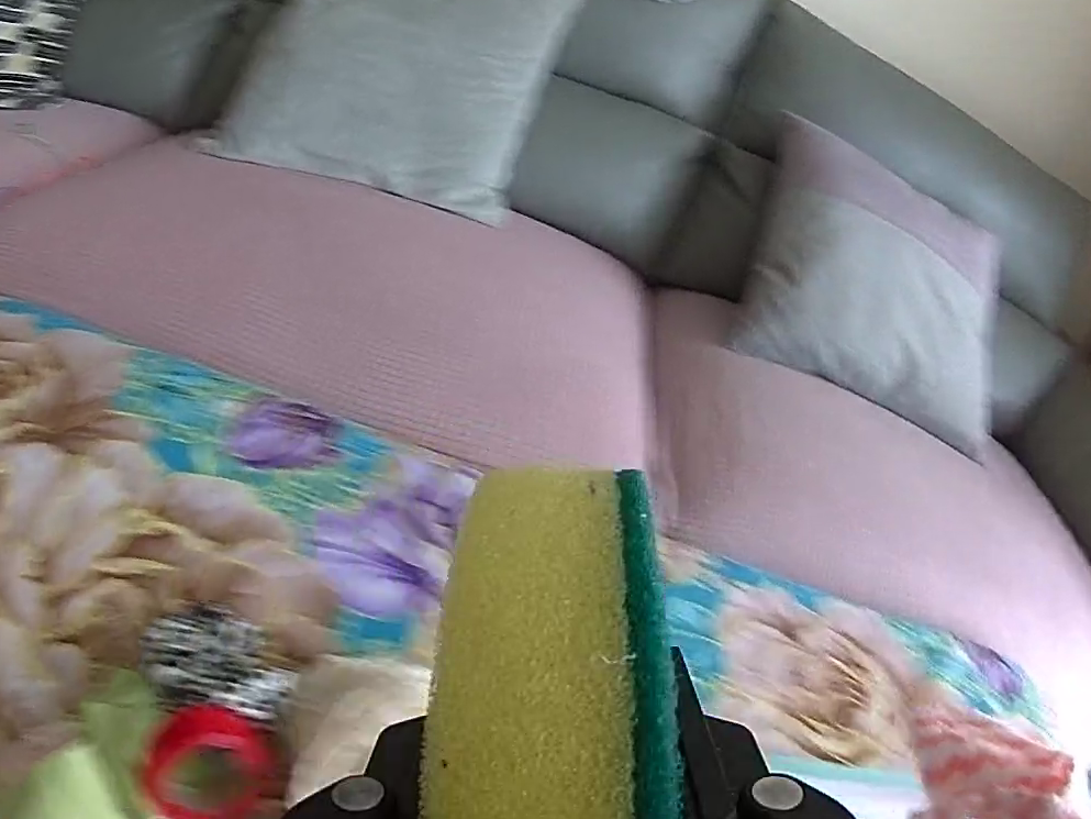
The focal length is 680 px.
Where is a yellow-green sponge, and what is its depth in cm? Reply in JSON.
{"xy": [550, 774], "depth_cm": 7.0}
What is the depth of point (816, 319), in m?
0.741
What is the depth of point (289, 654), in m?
0.296
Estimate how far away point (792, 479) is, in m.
0.592
